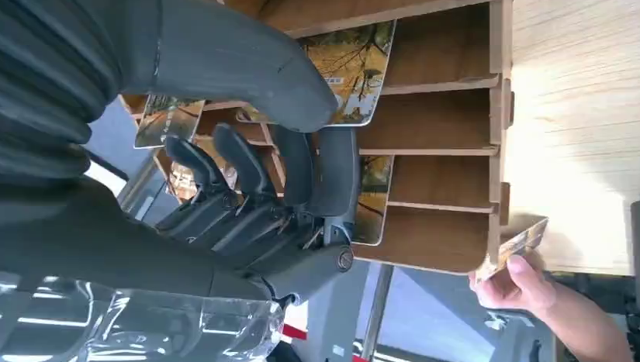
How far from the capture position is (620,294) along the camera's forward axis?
215.3 cm

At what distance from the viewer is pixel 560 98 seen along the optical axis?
21.2cm

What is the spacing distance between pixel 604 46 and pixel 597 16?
0.020 m

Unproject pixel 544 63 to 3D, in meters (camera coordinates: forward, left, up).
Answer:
(0.196, -0.133, 0.070)

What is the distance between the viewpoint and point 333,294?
1353 mm

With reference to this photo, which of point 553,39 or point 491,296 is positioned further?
point 491,296

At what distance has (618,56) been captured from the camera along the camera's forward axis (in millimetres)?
180

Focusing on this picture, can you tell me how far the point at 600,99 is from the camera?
0.671 feet

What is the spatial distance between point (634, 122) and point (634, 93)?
0.027 meters

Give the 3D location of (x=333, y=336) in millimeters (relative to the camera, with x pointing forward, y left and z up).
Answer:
(1304, -55, -611)

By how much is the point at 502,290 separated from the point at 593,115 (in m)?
0.239

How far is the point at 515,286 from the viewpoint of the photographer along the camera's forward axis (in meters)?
0.383

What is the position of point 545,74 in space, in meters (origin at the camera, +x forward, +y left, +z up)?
(0.202, -0.137, 0.065)

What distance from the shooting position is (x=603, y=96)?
0.665ft

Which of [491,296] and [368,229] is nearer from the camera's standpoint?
[368,229]

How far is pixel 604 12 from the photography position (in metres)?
0.165

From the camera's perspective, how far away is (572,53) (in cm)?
18.7

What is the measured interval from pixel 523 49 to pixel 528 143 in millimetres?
87

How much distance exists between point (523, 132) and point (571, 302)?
32.5cm

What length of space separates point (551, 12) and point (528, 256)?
330 millimetres
